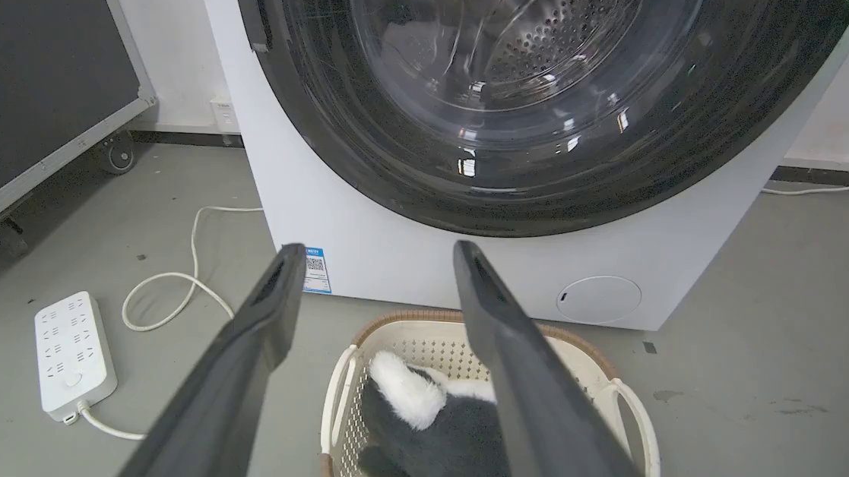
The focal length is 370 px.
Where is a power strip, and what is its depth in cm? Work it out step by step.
Position in the image: (70, 350)
Opposite edges: (38, 367), (109, 348)
Size in the image = sqrt((109 - 38)^2 + (367 - 348)^2) = 73 px
Actual size: about 10.9 cm
Depth = focal length * actual size / size in the image = 370 * 10.9 / 73 = 55.2 cm
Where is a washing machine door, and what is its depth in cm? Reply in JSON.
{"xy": [377, 142], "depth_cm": 40.8}
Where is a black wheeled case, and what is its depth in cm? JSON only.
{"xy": [4, 65], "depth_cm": 68.8}
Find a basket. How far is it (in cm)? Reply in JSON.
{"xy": [408, 344], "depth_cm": 47.8}
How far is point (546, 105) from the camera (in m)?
0.406
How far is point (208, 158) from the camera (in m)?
1.111
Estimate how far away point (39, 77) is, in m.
0.762
